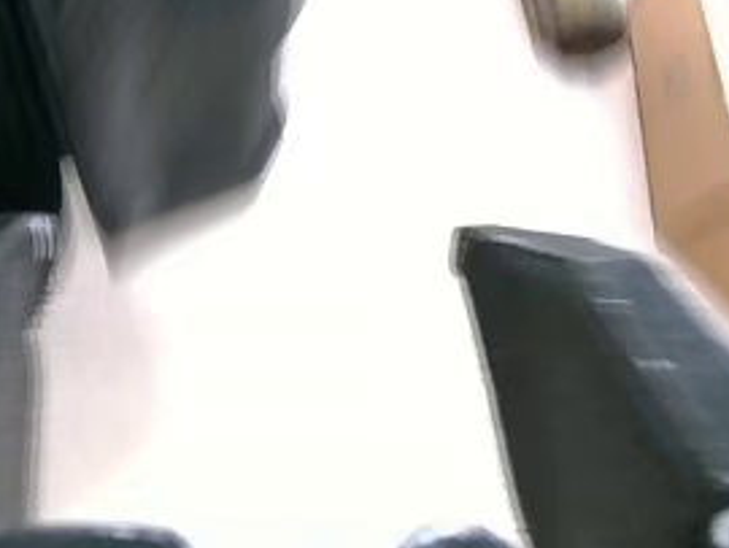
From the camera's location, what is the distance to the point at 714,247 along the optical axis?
47.4cm

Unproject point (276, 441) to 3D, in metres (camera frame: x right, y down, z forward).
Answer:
(-0.020, 0.037, 0.241)

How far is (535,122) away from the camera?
45.3 centimetres

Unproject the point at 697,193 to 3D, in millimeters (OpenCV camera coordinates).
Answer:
(132, -33, 460)

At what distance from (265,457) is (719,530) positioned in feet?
0.58

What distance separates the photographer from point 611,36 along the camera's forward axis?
1.756ft

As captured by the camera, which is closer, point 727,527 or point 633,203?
point 727,527

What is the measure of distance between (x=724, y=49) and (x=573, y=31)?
0.07 m

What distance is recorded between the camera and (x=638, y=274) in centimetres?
8.6

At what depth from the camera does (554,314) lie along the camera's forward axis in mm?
87

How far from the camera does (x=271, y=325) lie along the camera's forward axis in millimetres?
260

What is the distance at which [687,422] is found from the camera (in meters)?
0.07

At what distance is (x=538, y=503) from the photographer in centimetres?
9.2

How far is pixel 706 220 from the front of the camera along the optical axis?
46.6 centimetres

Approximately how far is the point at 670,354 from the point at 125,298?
0.549 ft

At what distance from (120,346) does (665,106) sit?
1.127ft

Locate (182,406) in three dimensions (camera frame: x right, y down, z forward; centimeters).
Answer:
(-3.8, 2.8, 22.5)

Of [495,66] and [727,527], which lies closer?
[727,527]

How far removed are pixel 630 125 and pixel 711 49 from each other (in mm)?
47

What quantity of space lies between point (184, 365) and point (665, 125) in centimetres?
31.9
